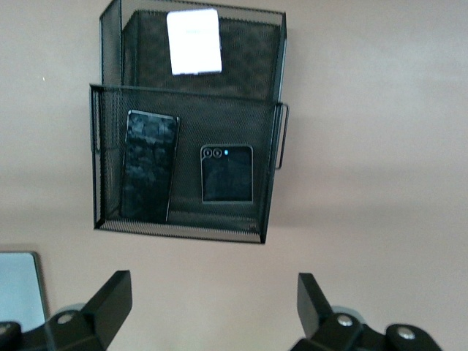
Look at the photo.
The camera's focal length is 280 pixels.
### how far do I still have to push forward to be even with the phone located at column 151, row 137
1. 234 mm
2. 400 mm
1

### For alignment with the phone located at column 151, row 137, would you move the gripper left or right?
1. left
2. right
1

